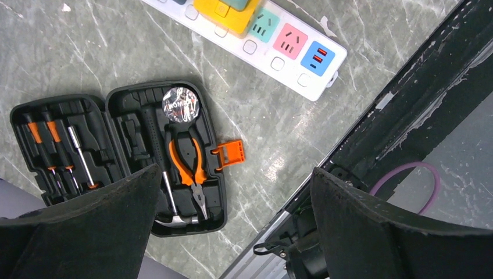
Looking at a transparency of this image from the side where it reads correctly, is the black tool case at 111,127 to the left or right? Answer: left
Suppose someone pokes the black tool case at 111,127 so it slides left in the picture; does it go toward the centre or away from the centre of the frame? Answer: away from the centre
